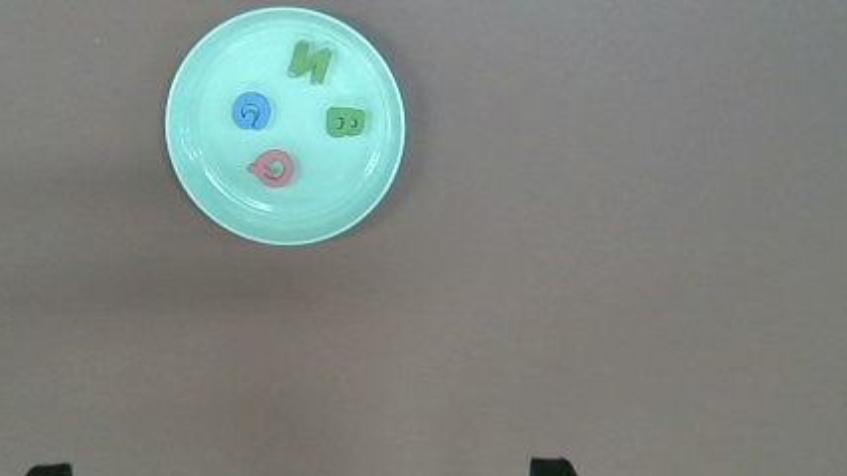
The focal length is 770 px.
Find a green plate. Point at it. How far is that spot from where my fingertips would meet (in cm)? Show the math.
Where the fingertips would meet: pixel (302, 474), depth ~ 16.4 cm
Green plate: pixel (283, 102), depth ~ 65.5 cm
Ahead = object depth - fingertip depth = 65.5 - 16.4 = 49.1 cm
Right of the fingertips ~ -4.8 cm
Down from the fingertips ~ -13.8 cm
Distance = sqrt(ahead**2 + right**2 + down**2) = sqrt(49.1**2 + (-4.8)**2 + (-13.8)**2) = 51.2 cm
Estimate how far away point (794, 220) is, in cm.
66.7
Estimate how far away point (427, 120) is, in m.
0.658
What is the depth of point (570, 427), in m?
0.716
